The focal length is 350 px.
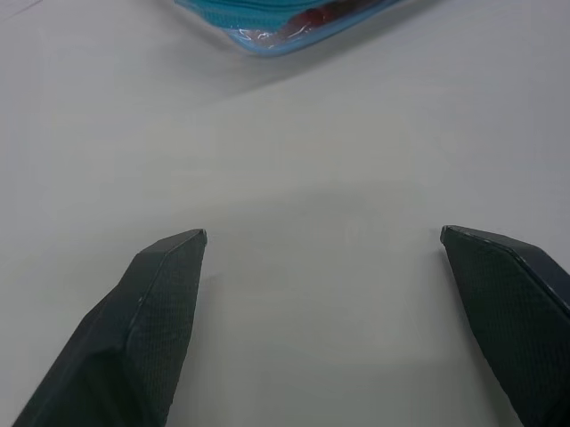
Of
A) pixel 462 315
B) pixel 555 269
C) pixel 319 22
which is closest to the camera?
pixel 555 269

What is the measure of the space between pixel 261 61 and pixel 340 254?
10.9 cm

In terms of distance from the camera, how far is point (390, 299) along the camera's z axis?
101 millimetres

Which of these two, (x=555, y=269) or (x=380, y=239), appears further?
(x=380, y=239)

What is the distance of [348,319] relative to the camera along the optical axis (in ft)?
0.325

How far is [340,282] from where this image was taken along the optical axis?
106 mm

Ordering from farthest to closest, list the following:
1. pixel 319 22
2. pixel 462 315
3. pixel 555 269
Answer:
pixel 319 22 → pixel 462 315 → pixel 555 269

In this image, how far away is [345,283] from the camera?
105 mm

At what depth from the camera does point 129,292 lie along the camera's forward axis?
0.211 ft

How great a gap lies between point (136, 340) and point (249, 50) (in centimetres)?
14.9

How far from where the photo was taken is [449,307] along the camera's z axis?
9.7 centimetres

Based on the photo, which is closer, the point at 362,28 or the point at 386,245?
the point at 386,245

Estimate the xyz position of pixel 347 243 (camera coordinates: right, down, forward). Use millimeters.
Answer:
(20, 9, 113)

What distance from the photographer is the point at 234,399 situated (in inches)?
3.55

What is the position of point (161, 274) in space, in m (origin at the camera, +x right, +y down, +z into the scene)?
(-0.025, 0.012, 0.070)

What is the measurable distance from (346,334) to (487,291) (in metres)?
0.038

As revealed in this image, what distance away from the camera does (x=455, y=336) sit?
0.303 ft

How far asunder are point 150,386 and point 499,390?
0.081m

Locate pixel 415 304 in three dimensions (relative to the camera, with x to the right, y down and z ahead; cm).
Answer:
(3.7, 2.5, 9.9)

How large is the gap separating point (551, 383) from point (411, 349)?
0.035 metres

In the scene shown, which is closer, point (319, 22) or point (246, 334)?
point (246, 334)

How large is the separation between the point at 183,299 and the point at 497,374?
7.1 cm

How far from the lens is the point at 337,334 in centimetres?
9.7
